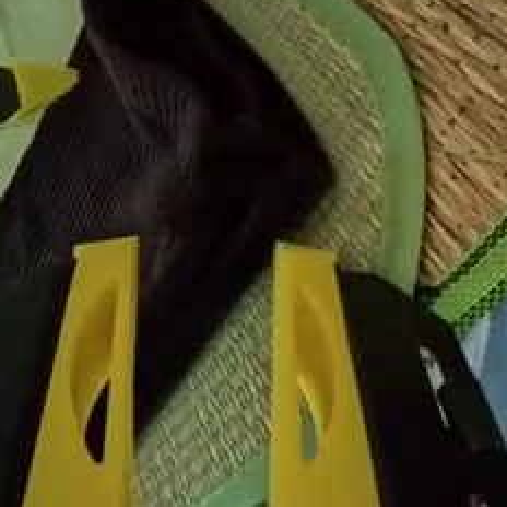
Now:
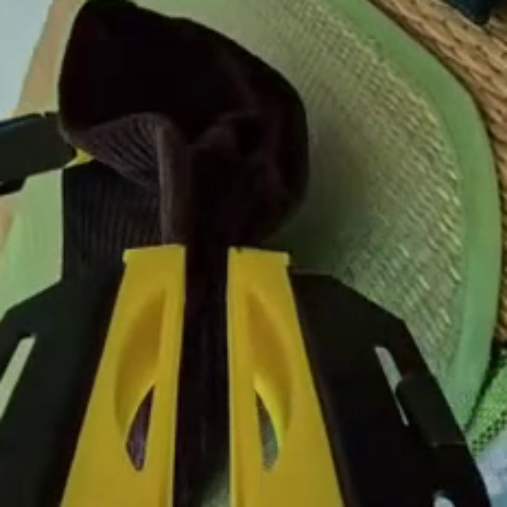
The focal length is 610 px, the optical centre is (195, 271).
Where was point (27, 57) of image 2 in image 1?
out of view
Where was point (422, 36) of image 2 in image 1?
out of view
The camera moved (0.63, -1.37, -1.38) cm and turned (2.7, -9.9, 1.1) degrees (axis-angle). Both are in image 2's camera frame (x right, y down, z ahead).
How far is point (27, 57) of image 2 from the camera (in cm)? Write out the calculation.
In image 1: out of view, so can't triangulate
Depth ≈ 138.5 cm
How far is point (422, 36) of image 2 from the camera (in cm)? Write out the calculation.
In image 1: out of view, so can't triangulate
Depth ≈ 29.8 cm
